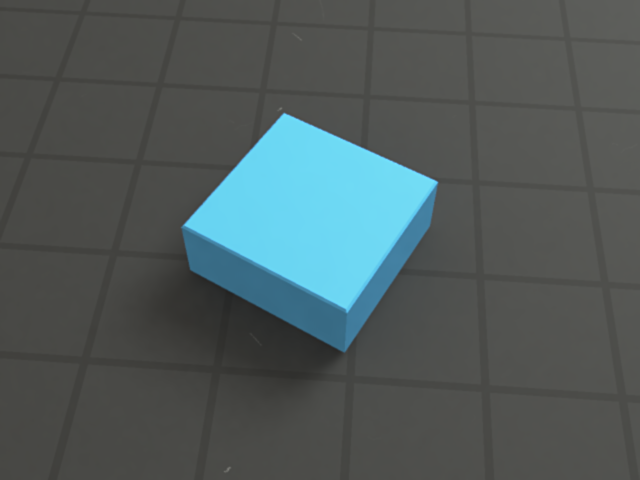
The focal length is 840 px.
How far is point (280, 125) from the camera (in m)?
0.311
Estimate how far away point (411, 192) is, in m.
0.292
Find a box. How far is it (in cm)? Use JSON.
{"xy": [310, 229], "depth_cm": 28.3}
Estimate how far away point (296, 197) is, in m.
0.291
